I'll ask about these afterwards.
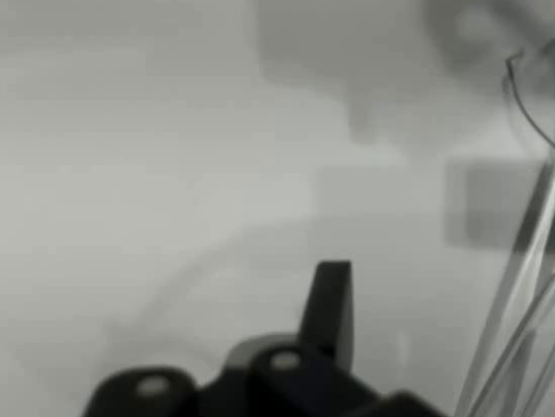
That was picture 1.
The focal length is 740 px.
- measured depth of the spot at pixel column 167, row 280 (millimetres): 251
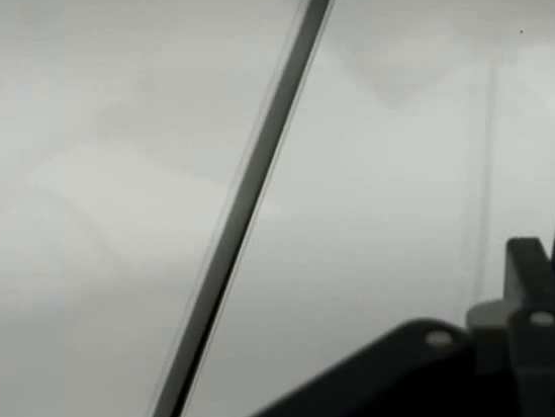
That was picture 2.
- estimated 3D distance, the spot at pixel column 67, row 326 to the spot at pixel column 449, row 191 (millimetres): 226
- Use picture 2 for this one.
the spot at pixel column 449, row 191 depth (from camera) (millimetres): 304
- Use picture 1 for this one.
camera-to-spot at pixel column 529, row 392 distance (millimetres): 222
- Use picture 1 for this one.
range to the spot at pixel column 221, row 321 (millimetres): 249
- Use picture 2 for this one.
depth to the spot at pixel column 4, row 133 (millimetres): 398
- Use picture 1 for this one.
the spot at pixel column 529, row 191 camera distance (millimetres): 200
